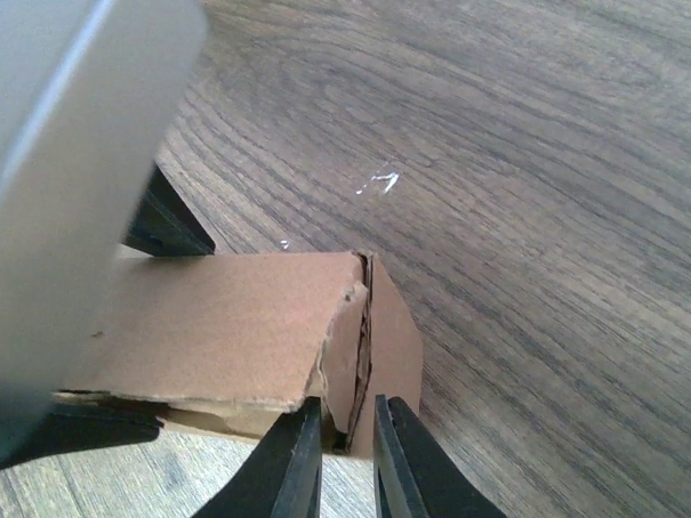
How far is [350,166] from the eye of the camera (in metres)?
0.24

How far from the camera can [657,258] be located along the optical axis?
7.06 inches

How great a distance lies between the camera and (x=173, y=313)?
109 millimetres

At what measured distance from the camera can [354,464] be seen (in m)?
0.18

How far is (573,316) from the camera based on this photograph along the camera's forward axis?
0.18m

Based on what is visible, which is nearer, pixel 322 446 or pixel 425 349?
pixel 322 446

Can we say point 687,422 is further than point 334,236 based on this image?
No

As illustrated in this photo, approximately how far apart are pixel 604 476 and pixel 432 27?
0.805 ft

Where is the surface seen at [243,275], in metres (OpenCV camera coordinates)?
(-0.026, 0.004, 0.114)

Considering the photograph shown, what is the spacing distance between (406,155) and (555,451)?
151 mm

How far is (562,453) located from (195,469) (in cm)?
15.4

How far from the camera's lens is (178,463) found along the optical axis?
20.3cm

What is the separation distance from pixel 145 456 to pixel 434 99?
0.770 ft

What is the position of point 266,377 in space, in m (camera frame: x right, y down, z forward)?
(-0.015, 0.022, 0.084)

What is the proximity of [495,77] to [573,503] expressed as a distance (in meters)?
0.20

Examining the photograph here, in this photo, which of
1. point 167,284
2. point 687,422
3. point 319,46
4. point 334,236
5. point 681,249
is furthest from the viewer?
point 319,46

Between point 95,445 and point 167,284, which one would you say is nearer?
point 95,445

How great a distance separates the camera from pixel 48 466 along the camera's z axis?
0.22 m

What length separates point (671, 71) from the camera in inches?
8.29

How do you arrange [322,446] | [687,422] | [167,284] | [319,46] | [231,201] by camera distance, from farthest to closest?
[319,46]
[231,201]
[687,422]
[167,284]
[322,446]

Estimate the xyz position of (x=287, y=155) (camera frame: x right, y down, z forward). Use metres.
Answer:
(-0.034, -0.060, 0.259)

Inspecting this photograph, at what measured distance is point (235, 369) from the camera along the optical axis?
8.8 cm
